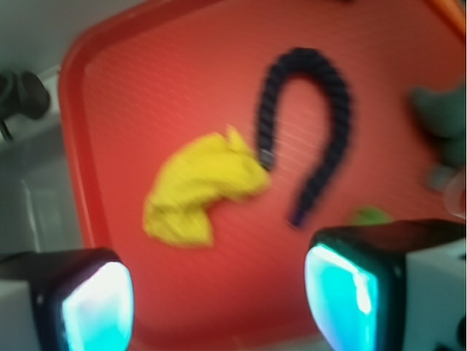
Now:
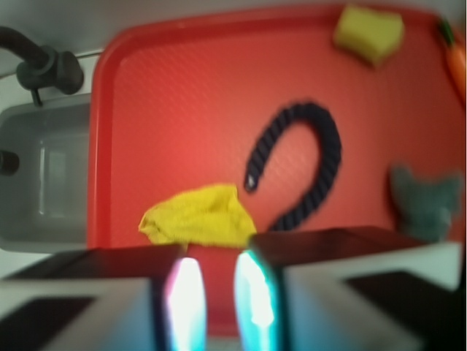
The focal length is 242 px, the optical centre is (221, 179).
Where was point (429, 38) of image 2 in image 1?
out of view
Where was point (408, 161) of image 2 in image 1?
[422, 79]
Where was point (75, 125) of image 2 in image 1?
[55, 157]
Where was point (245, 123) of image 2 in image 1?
[236, 95]
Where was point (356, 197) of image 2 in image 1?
[383, 133]
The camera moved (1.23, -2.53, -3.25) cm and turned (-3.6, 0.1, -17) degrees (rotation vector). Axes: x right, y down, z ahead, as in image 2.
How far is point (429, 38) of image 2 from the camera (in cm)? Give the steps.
Match in image 1: out of view, so can't triangulate
Depth by eye ~ 21.9 cm
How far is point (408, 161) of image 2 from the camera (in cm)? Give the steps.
Match in image 1: (422, 79)
Lens distortion: too large to triangulate
Depth by eye ~ 21.7 cm
